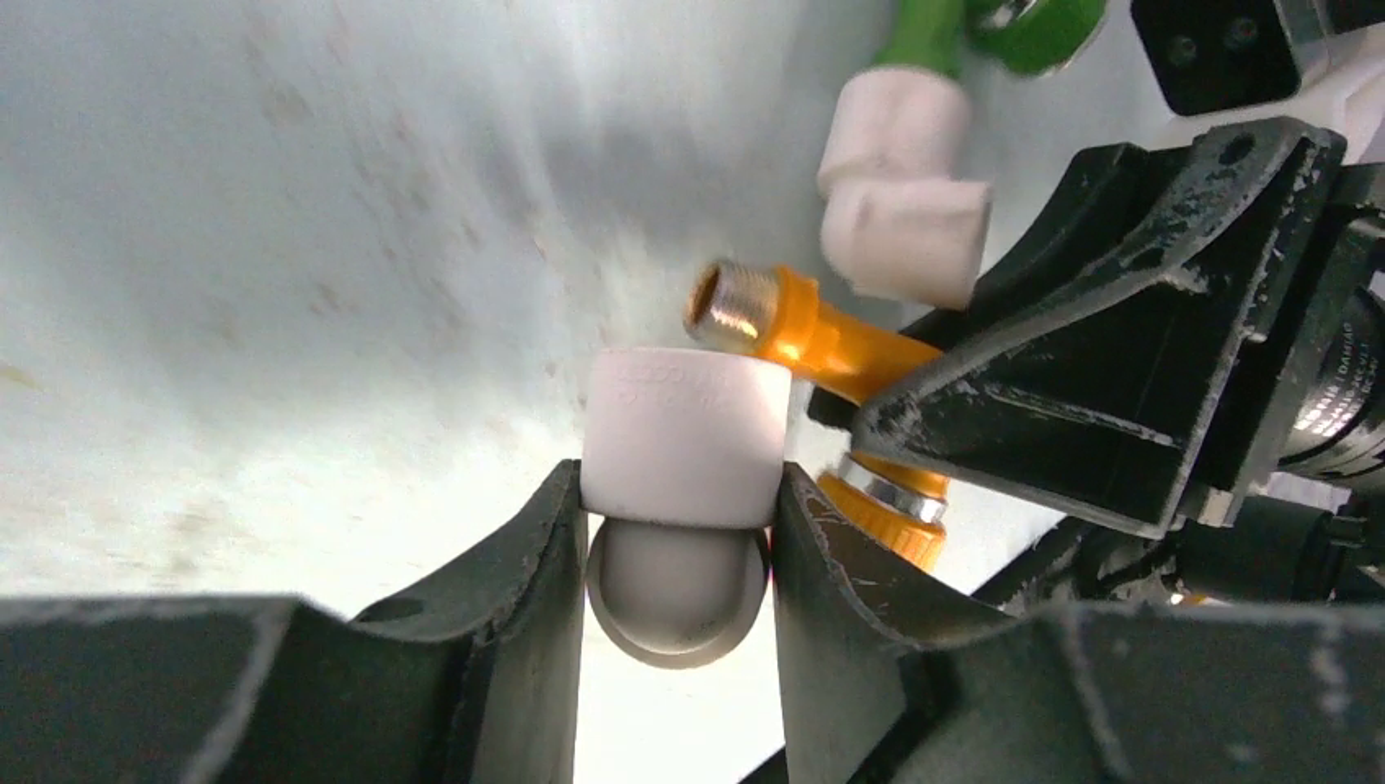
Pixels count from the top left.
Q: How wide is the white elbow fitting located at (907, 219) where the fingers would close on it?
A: 4 cm
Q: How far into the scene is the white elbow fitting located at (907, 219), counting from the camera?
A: 18 cm
